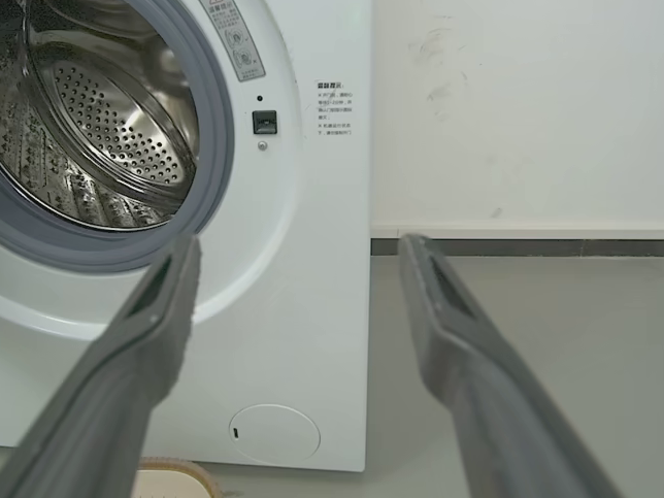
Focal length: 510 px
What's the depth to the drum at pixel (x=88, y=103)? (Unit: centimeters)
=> The distance from the camera to the drum at pixel (x=88, y=103) is 82.6 cm.
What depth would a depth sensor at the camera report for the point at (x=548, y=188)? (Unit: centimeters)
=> From where the picture was taken, the point at (x=548, y=188) is about 108.7 cm away.
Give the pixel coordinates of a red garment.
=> I don't see the red garment anywhere in the frame.
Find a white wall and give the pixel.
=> (x=541, y=10)
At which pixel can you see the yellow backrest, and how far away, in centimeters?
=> I can't spot any yellow backrest.
